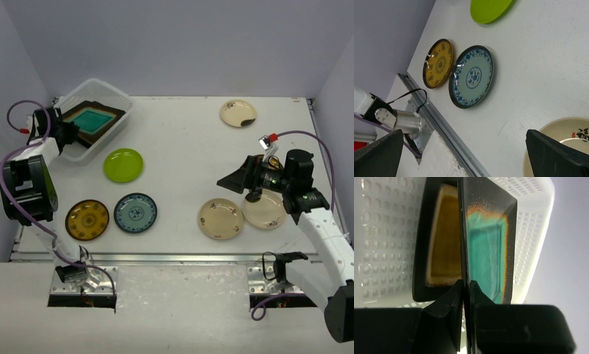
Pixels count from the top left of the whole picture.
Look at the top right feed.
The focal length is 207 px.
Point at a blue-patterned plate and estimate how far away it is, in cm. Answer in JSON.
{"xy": [471, 76], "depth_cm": 48.6}
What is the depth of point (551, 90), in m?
0.335
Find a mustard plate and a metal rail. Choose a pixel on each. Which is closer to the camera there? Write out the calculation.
Mustard plate: at (436, 62), depth ≈ 62.4 cm
Metal rail: at (469, 158), depth ≈ 44.4 cm
Compare the depths: 44.4 < 62.4
Closer: metal rail
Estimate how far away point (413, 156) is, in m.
0.617
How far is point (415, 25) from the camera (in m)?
0.760
